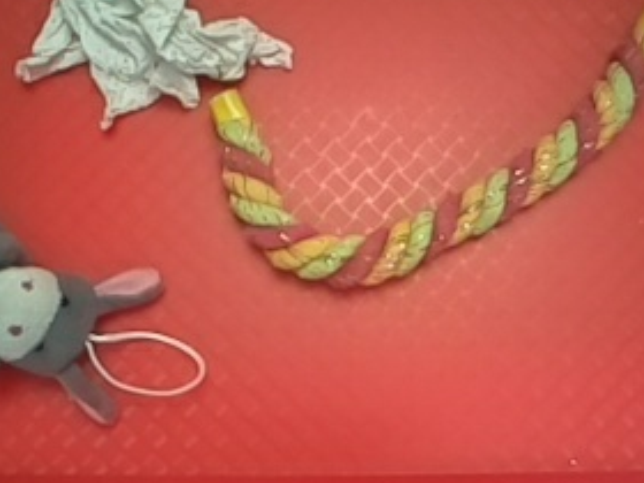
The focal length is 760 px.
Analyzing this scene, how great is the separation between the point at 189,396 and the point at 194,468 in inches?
1.01

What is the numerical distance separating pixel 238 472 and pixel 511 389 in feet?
0.339

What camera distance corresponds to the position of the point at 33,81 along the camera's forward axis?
0.294 meters

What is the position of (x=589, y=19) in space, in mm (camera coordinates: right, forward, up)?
(101, 292, 85)

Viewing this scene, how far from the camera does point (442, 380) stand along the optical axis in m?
0.269

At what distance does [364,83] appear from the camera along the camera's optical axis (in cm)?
29.0

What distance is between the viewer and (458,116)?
11.28 inches

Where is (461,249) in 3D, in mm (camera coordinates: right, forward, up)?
(50, 277, -2)

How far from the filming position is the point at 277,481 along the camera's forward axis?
0.263m

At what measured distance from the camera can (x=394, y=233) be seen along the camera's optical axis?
264 millimetres

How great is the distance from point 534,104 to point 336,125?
2.92 inches

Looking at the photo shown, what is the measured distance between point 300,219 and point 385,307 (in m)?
0.044

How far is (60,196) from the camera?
0.287 meters

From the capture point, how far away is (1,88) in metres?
0.295

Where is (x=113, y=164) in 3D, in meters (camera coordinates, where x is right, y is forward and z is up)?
(-0.077, 0.288, 0.028)

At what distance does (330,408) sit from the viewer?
10.60 inches

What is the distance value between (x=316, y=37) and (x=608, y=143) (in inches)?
4.51
